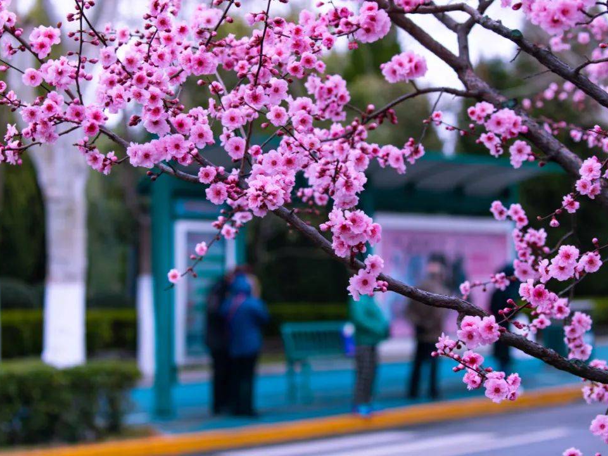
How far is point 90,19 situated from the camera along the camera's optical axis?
10057 millimetres

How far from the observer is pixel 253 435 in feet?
29.2

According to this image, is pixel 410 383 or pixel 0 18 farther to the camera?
pixel 410 383

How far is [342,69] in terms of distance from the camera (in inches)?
975

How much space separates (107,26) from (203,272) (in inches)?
325

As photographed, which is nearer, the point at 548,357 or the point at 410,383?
the point at 548,357

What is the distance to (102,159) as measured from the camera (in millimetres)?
2819

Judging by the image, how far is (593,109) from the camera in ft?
29.1

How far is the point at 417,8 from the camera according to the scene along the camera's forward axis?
2785 mm

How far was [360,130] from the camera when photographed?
11.6 ft

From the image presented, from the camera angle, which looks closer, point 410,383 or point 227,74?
point 410,383

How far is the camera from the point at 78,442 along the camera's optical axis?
8.26 m

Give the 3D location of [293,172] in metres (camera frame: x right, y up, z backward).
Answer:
(-0.03, 0.18, -2.68)

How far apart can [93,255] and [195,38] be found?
72.9 feet

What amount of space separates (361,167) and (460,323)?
3.45 feet

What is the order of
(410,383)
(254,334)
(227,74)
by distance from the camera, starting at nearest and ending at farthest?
(254,334), (410,383), (227,74)

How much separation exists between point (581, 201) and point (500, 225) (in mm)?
10712

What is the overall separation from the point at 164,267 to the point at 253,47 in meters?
6.68

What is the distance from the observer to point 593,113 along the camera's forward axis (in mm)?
11825

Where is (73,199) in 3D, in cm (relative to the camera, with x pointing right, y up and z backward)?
(-265, 33, -952)

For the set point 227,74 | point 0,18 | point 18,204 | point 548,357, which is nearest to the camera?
point 548,357

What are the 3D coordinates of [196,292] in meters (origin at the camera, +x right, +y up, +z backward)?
(-1.49, -0.90, -11.49)

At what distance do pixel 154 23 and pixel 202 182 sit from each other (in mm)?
728
